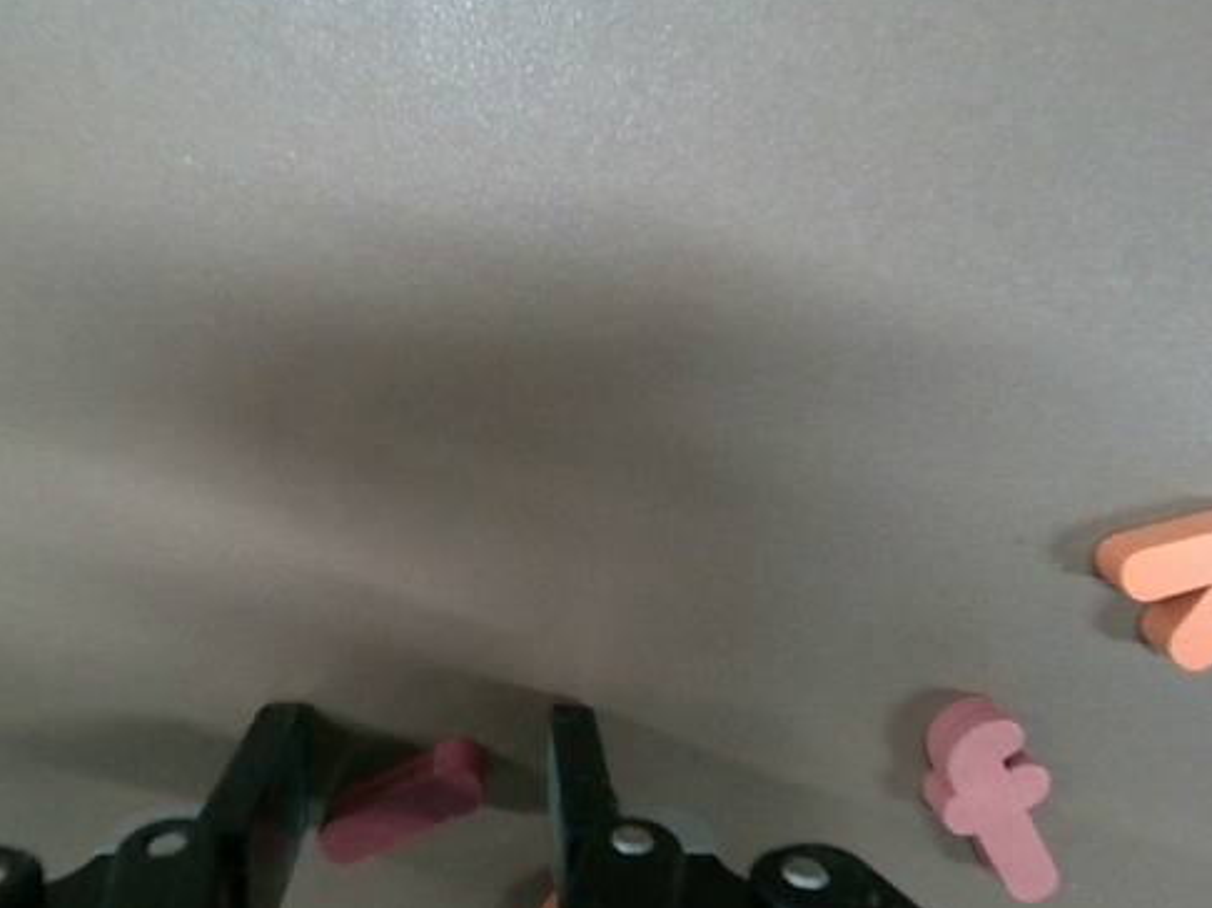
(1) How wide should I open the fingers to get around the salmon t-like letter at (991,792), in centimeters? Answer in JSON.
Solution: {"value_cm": 1.7}
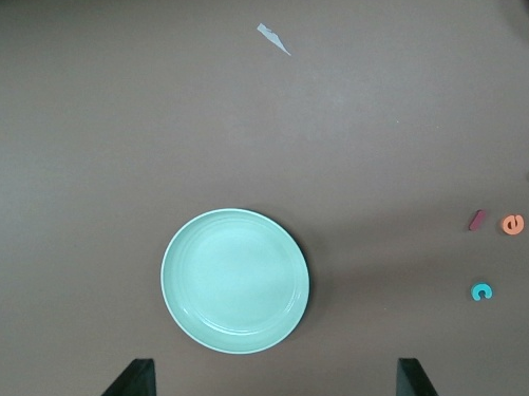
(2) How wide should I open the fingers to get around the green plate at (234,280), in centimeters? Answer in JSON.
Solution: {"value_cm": 19.9}
